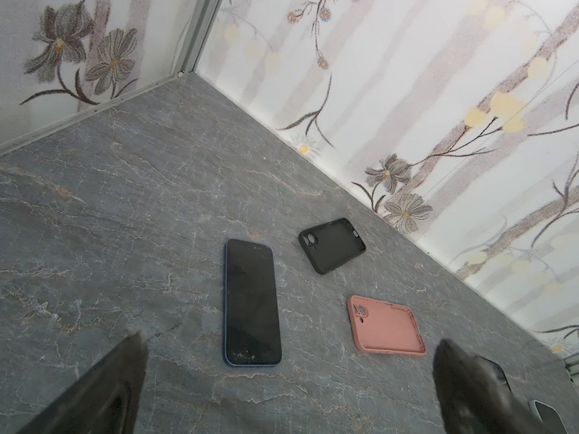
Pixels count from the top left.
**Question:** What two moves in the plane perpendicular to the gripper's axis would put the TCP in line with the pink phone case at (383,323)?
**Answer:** right 6.0 inches, down 12.5 inches

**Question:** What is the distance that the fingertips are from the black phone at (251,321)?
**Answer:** 11.2 inches

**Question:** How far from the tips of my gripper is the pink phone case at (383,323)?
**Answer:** 17.5 inches

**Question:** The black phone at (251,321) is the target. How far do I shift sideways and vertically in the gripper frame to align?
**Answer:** left 1.7 inches, down 8.3 inches

